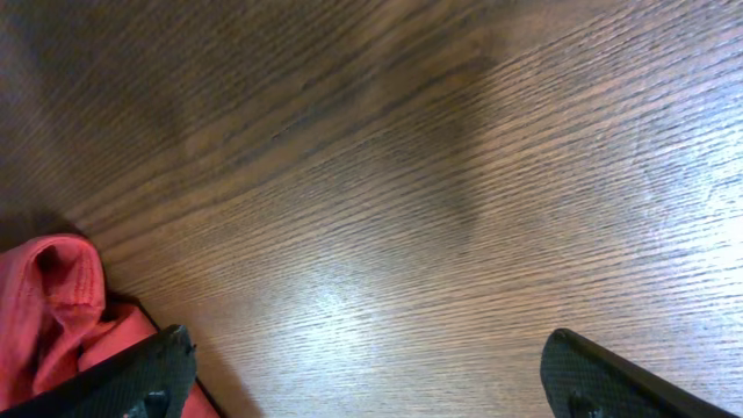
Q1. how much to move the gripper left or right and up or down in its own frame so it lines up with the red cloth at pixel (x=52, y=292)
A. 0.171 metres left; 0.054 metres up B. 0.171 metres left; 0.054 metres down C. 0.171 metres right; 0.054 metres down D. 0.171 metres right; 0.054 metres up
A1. B

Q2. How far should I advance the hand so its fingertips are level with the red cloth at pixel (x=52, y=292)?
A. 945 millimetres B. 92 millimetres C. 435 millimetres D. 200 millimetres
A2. B

